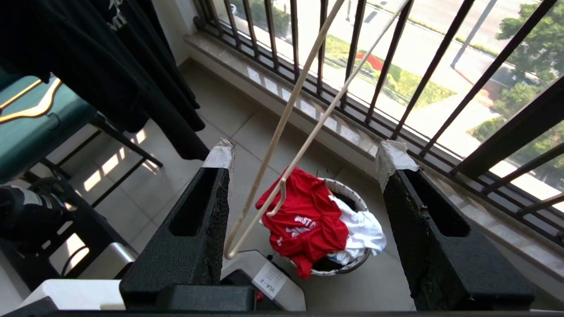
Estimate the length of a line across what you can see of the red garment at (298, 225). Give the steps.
Real span ≈ 27.6 cm
Edge pixels: (272, 246), (330, 200)
Span in pixels = √((330 - 272)² + (246 - 200)²) = 74 px
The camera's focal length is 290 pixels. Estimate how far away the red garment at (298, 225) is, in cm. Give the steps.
Distance = focal length × real span / span in pixels = 290 × 27.6 / 74 = 108.2 cm
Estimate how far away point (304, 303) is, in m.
1.051
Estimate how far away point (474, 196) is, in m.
1.105
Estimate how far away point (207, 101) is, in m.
1.787
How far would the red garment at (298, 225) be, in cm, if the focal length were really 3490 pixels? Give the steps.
Distance = focal length × real span / span in pixels = 3490 × 27.6 / 74 = 1301.7 cm
